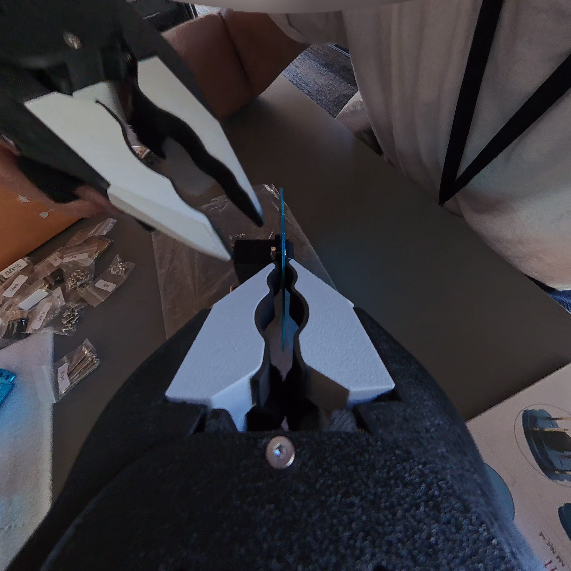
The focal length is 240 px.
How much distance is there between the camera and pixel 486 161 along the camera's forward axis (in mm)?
228

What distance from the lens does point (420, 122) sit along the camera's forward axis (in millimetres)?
267

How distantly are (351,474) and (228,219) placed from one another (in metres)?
0.29

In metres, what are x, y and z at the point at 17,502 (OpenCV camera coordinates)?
(-0.215, 0.174, 0.192)

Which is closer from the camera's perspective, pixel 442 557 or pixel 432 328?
pixel 442 557

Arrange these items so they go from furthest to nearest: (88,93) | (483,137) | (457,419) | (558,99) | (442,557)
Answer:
(483,137)
(558,99)
(88,93)
(457,419)
(442,557)

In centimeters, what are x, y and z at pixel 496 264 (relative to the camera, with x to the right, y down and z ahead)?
(19.6, -2.0, 22.2)

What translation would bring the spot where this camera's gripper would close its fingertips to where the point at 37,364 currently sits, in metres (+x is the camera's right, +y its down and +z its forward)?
(-0.255, 0.096, 0.094)

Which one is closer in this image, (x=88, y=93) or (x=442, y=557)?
(x=442, y=557)

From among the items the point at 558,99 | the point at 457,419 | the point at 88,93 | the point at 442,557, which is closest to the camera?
the point at 442,557

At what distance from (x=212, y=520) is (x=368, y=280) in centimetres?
22.0

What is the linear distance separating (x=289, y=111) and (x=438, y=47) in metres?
0.23

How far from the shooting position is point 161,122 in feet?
0.43

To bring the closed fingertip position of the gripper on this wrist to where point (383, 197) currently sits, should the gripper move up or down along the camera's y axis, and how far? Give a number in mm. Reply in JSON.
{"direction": "up", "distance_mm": 88}

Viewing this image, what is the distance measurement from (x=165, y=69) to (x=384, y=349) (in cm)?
17.7

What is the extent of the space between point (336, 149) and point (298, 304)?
0.996ft

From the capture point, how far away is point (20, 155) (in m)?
0.11

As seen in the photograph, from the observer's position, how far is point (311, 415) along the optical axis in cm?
19.0

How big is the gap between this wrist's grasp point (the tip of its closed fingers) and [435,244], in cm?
17.7

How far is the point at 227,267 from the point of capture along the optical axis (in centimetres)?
26.8

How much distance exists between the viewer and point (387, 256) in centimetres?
24.3

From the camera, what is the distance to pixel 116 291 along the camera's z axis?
10.90 inches

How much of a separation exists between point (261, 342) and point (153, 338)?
0.685ft

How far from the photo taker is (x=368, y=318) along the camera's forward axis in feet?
0.30

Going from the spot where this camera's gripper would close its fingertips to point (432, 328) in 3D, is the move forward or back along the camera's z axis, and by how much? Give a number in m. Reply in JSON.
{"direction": "forward", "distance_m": 0.053}

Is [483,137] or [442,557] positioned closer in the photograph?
[442,557]

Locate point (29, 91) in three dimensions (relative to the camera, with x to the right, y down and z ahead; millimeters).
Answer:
(-104, -79, 98)
